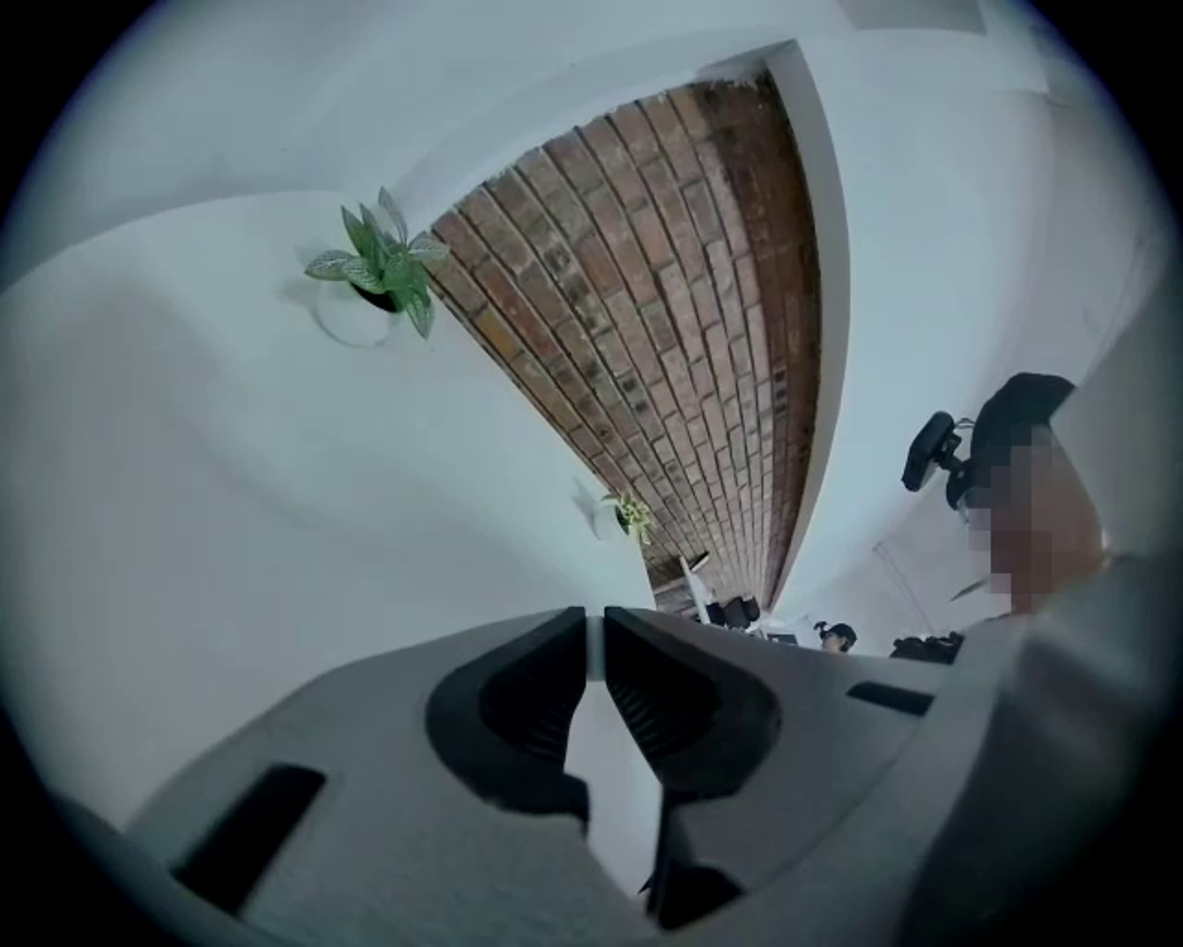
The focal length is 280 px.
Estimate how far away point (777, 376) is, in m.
0.698
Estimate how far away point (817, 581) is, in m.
2.534
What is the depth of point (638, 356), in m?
0.602
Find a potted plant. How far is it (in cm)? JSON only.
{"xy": [625, 511], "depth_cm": 40.1}
